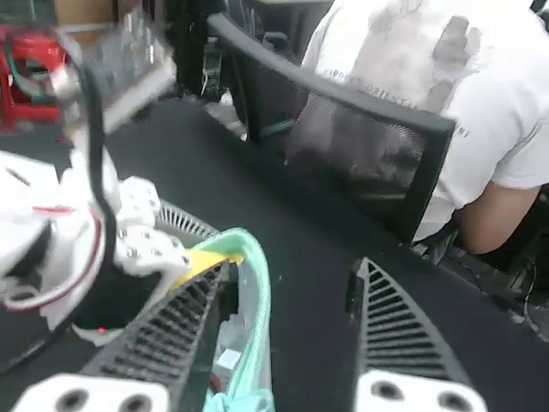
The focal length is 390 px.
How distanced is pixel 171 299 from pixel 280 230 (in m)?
0.408

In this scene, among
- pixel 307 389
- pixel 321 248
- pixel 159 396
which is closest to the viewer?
pixel 159 396

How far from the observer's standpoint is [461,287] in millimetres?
474

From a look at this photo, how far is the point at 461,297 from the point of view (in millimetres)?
463

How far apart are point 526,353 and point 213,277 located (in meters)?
0.439

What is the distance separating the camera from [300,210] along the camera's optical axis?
0.546m

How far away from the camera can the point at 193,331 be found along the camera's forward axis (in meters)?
0.093

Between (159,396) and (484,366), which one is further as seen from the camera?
(484,366)

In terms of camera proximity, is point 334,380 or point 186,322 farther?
point 334,380

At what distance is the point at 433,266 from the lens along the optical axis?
19.51 inches

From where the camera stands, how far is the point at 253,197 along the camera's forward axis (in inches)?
21.81

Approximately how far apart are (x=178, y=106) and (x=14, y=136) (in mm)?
268

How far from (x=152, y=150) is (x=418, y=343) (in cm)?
57.2

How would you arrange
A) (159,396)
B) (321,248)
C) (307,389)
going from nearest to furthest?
(159,396), (307,389), (321,248)

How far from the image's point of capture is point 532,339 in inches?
16.89

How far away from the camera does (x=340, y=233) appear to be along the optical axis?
20.46 inches

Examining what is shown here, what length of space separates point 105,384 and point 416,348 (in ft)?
0.215

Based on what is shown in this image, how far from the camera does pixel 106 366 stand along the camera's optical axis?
0.267 ft

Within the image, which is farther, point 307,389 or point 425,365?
point 307,389

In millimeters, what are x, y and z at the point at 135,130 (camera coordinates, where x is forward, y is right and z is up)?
(647, -221, 116)

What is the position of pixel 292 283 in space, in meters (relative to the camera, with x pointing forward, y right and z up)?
(0.447, 0.026, -0.096)

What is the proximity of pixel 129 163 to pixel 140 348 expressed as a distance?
0.527 m

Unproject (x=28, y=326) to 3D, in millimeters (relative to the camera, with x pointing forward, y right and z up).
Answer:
(367, -226, -119)
